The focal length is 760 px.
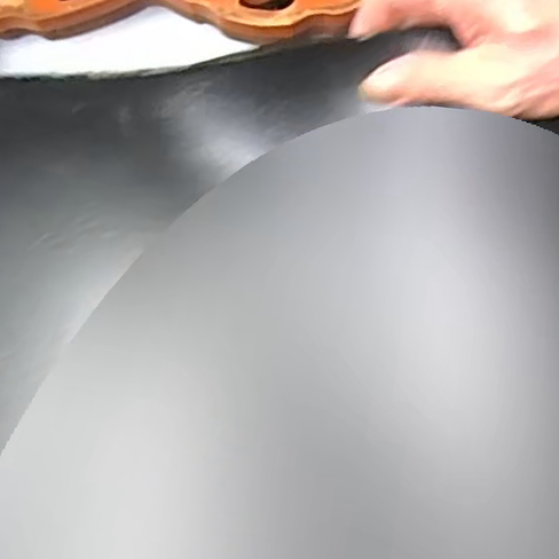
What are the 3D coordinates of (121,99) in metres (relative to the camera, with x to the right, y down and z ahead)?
(-0.082, -0.098, 0.412)

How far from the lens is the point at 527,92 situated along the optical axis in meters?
0.30

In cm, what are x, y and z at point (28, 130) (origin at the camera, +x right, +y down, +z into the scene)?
(-13.0, -8.1, 41.5)

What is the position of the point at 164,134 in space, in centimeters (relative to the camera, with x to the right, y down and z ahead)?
(-5.9, -7.7, 40.3)

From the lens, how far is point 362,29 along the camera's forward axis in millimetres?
338

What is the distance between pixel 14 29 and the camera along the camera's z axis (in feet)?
1.37

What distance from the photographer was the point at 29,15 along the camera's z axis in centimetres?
40.9

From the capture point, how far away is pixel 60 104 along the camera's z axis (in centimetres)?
41.7

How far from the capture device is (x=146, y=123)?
40.6 cm

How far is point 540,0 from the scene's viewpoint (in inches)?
11.14

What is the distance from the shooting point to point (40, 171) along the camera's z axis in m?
0.41

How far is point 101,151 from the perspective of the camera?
40.5 cm
